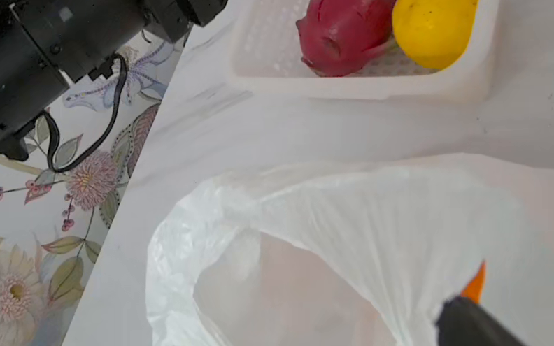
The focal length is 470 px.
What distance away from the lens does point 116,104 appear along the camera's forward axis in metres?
0.734

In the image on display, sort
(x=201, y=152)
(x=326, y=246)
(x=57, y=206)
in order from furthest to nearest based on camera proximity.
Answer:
1. (x=57, y=206)
2. (x=201, y=152)
3. (x=326, y=246)

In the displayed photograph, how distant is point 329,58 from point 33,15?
0.295 metres

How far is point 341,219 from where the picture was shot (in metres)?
0.188

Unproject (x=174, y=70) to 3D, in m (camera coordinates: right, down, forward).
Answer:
(-0.189, -0.176, 0.828)

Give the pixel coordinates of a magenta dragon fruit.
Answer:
(345, 22)

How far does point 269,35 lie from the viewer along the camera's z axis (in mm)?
509

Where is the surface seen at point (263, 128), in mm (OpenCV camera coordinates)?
(-19, -53, 575)

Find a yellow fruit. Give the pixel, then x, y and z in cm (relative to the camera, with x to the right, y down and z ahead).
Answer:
[434, 19], at (12.4, -11.7, 38.3)

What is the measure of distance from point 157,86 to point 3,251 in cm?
34.0

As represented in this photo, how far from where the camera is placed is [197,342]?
247 mm

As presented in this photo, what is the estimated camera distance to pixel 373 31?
444 mm

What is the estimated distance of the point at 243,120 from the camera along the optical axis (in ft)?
1.981

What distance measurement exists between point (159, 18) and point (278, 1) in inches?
12.26

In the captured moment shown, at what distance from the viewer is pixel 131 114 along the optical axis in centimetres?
78.0

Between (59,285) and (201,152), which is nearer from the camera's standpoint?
(201,152)

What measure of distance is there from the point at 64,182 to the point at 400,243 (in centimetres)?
64.6

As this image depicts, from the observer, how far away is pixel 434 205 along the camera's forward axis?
18.2 cm
